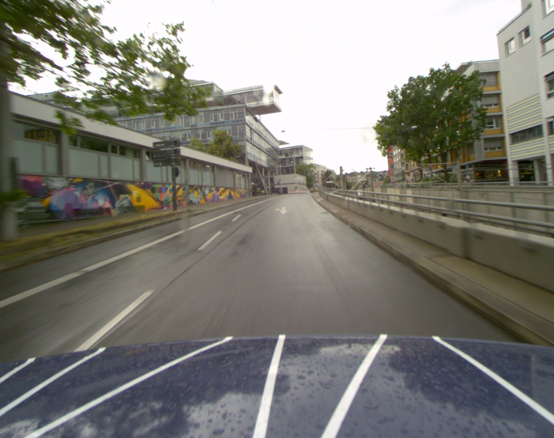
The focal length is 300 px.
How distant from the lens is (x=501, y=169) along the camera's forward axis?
50935 mm

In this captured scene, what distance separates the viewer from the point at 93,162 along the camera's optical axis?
1735 cm

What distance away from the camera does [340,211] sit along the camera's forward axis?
15.9 m

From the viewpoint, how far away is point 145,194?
70.2ft

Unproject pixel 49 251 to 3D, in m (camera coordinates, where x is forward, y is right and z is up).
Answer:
(8.00, -5.87, -0.80)

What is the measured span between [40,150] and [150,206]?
8.38 metres

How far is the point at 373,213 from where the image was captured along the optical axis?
10747 millimetres

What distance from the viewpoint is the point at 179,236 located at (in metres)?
10.8

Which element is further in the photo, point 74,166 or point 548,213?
point 74,166

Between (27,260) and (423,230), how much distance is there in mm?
9139

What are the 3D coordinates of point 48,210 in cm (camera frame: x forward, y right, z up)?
(1445, -1084, 47)

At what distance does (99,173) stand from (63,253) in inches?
454

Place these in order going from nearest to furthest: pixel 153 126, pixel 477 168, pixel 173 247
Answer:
pixel 173 247 < pixel 477 168 < pixel 153 126

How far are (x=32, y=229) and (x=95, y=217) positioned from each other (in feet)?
12.0

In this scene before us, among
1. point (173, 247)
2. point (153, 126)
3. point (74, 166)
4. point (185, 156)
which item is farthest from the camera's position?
point (153, 126)

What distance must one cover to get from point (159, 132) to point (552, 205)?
66.1 m

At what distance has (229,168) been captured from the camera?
3792 cm

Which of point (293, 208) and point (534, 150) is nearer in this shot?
point (293, 208)

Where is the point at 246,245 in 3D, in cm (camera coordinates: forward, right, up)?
(866, -88, -71)

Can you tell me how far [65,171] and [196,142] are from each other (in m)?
38.9

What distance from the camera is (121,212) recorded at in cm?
1919

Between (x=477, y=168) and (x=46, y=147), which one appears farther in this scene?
(x=477, y=168)

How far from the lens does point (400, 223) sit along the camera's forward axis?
8.10 metres
